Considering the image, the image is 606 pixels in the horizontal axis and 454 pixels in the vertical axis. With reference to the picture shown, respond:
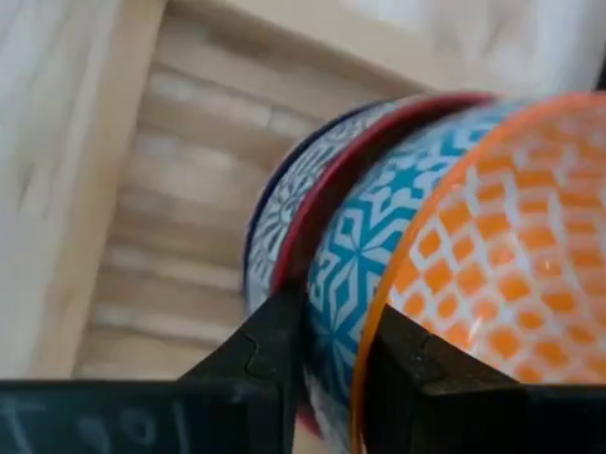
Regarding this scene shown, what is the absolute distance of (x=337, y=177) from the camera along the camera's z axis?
99 millimetres

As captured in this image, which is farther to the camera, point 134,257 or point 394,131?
point 134,257

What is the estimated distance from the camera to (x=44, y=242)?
0.541 feet

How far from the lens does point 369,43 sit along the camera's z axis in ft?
0.59

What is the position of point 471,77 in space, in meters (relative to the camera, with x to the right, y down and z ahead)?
(0.079, -0.071, 0.196)

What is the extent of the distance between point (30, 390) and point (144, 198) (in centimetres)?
15.3

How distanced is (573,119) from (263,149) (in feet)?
0.41

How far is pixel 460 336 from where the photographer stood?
0.463 ft

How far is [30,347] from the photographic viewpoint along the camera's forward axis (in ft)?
0.54

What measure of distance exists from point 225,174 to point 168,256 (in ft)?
0.15

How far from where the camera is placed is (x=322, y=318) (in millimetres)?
86

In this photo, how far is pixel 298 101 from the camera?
0.20 m

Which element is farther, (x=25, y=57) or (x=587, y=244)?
(x=25, y=57)

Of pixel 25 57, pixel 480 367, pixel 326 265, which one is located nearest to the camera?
pixel 480 367

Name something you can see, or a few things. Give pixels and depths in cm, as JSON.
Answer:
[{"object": "red-rimmed bowl", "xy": [309, 199], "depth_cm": 9.8}, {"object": "orange bowl", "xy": [518, 252], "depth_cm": 13.9}, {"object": "dark blue bowl", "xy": [260, 233], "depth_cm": 11.4}]

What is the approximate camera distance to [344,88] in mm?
201

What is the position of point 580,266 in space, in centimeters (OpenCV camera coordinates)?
(8.9, 1.3, 13.3)

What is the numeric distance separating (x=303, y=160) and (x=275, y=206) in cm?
1.5
